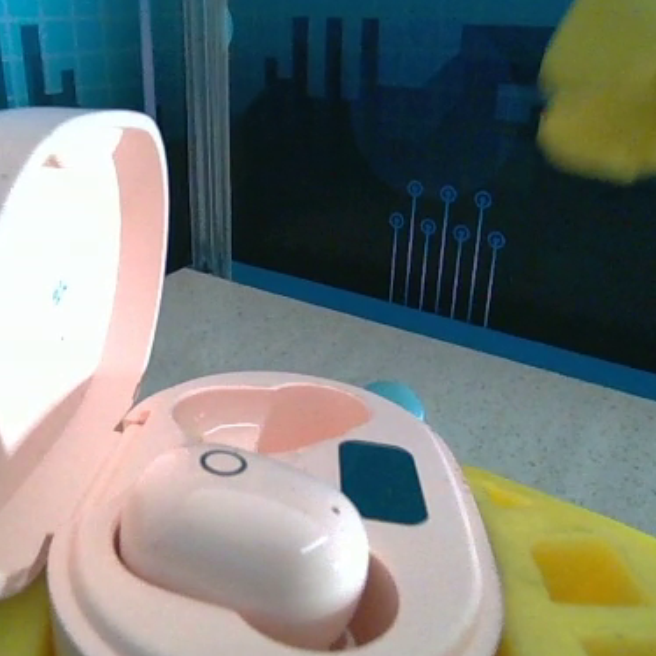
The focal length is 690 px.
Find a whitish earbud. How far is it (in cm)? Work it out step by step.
Location: (225, 527)
Edge pixels: (135, 486), (362, 588)
Span in the image = √((362 - 135)² + (588 - 486)²) = 249 px
True span ≈ 2.1 cm
Depth = focal length · true span / span in the image = 690 · 2.1 / 249 = 5.8 cm
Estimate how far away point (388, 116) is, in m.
0.716
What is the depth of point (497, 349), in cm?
69.2
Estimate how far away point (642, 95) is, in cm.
21.1
